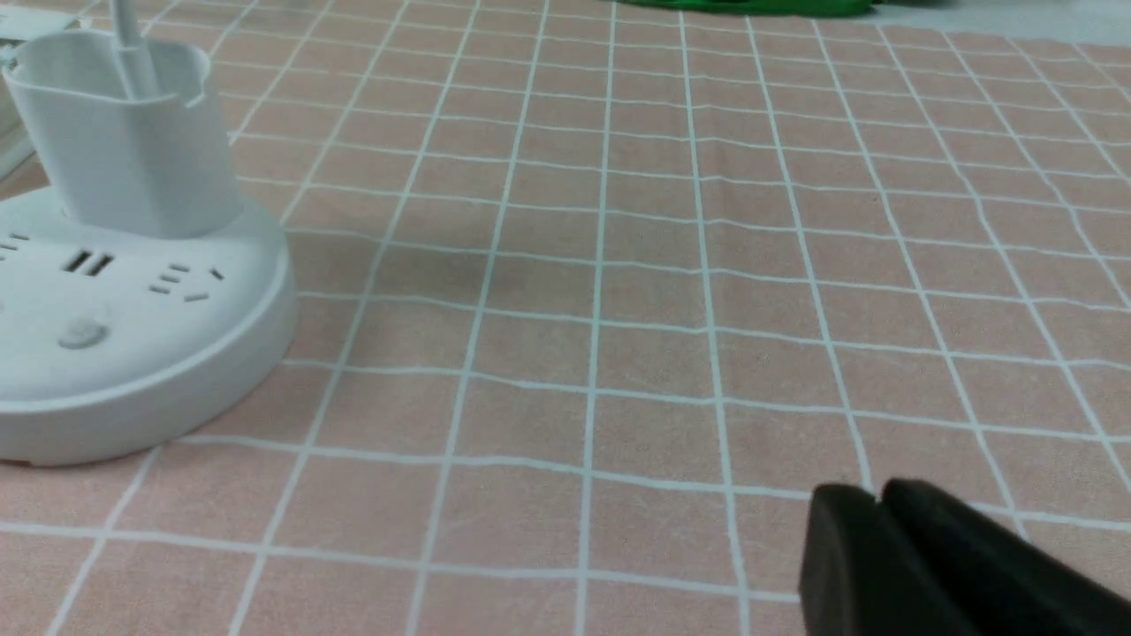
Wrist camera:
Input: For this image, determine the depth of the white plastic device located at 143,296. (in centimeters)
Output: 27.7 centimeters.
